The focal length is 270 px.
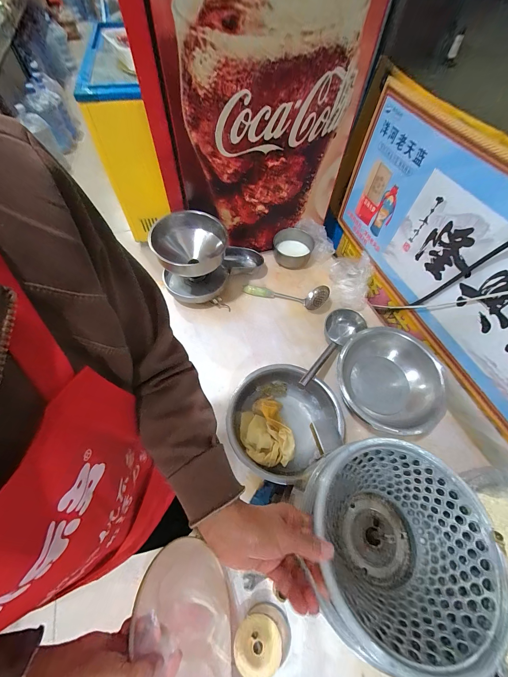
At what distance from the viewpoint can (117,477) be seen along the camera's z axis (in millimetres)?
309

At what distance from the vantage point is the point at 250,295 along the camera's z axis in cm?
107.9

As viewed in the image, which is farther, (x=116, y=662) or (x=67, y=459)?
(x=116, y=662)

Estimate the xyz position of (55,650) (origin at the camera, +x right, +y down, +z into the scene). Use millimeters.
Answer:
(-227, 358, 308)

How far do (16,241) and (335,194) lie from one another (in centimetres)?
135.6

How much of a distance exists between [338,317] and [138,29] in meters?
0.931

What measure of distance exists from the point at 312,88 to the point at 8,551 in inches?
43.38

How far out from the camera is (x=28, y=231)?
16.6 centimetres

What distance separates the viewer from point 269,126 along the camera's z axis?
2.712 feet

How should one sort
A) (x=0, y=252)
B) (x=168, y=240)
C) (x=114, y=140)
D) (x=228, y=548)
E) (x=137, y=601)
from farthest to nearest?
(x=114, y=140) → (x=168, y=240) → (x=137, y=601) → (x=228, y=548) → (x=0, y=252)

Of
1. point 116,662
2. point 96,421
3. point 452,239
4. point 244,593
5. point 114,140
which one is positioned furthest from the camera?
point 114,140

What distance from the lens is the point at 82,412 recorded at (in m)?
0.222

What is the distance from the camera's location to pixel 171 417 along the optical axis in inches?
12.44

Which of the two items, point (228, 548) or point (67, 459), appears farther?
point (228, 548)

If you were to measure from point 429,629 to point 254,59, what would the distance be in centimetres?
114.5

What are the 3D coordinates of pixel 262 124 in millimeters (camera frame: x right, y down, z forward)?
(27, -663, 832)

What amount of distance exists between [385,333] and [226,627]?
0.766 metres

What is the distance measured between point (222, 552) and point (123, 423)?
169 millimetres

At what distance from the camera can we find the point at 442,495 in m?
0.374

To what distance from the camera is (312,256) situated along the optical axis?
116.9 centimetres

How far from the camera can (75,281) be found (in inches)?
7.34

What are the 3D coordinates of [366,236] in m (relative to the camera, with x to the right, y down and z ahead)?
(0.442, -0.402, 1.054)

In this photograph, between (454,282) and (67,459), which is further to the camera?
(454,282)
